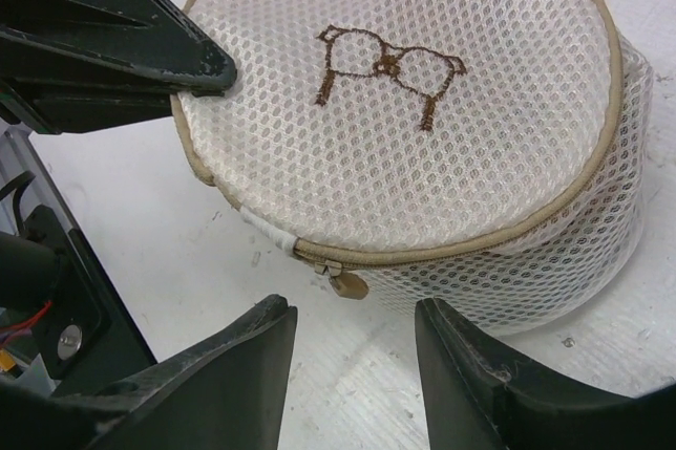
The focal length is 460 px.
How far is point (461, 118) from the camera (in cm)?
15.7
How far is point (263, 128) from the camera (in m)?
0.156
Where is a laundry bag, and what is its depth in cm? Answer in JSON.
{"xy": [419, 138], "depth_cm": 15.6}
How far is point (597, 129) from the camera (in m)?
0.149
